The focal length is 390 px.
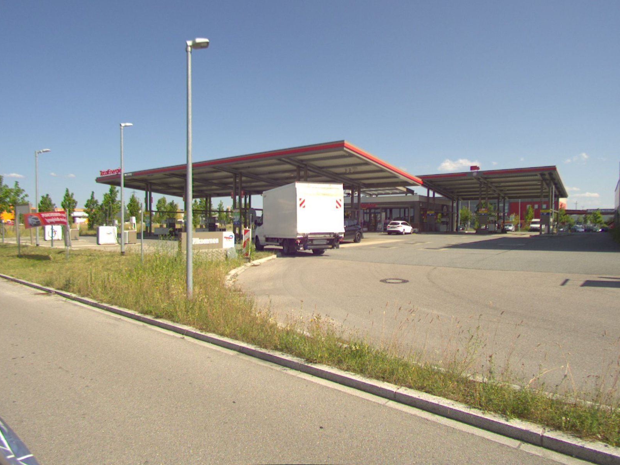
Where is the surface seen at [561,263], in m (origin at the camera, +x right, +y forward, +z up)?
(8.94, 13.97, -1.07)

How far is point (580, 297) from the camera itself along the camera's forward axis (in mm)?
8042

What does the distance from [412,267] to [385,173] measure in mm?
17094

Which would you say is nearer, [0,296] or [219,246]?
[0,296]

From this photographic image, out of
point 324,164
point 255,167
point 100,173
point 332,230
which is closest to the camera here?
point 332,230

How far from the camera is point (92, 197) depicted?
57.5 m

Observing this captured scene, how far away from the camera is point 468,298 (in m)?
8.22

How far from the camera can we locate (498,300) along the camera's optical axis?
8.10 meters

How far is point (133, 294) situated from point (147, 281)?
404 millimetres

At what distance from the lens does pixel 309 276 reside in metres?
12.0

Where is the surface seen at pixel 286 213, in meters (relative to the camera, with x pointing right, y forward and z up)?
(-1.07, 17.39, 0.84)

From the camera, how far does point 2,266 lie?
17.3m

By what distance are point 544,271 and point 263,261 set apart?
9.69m

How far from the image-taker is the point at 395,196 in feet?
159

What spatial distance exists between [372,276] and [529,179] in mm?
38780

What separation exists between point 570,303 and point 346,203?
34.1 ft

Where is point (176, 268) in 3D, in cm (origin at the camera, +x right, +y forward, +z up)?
(-332, 957, -87)

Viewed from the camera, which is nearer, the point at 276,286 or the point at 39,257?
the point at 276,286

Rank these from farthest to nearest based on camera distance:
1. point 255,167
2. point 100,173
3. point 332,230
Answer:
point 100,173, point 255,167, point 332,230

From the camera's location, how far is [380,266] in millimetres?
14032

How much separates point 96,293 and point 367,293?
6319 millimetres

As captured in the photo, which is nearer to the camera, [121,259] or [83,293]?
[83,293]

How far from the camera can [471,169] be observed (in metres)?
41.4
